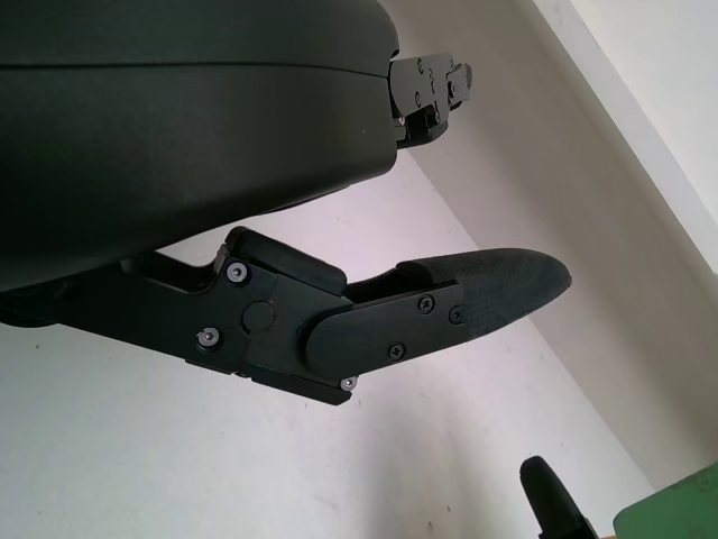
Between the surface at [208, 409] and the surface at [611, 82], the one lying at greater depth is the surface at [611, 82].
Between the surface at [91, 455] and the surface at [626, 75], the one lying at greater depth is the surface at [626, 75].
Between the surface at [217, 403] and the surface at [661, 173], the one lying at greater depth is the surface at [661, 173].
